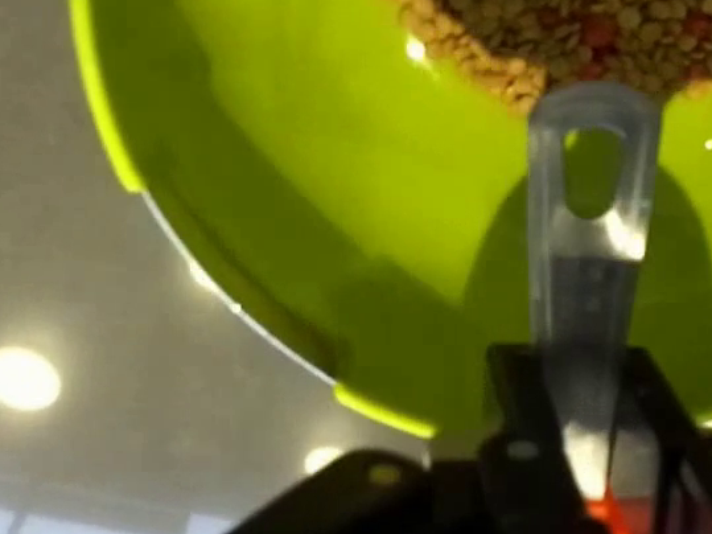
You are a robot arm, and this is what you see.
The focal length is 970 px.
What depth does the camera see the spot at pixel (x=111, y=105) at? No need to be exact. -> 18 cm
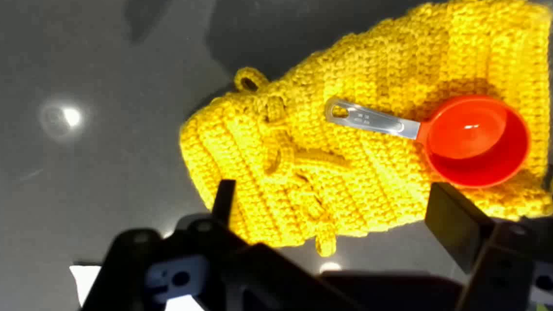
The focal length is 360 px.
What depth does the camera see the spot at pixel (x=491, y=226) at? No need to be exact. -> 12 cm
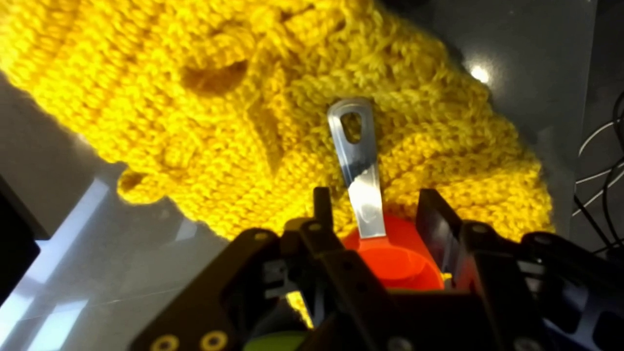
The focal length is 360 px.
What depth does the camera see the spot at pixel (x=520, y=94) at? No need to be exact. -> 17 cm
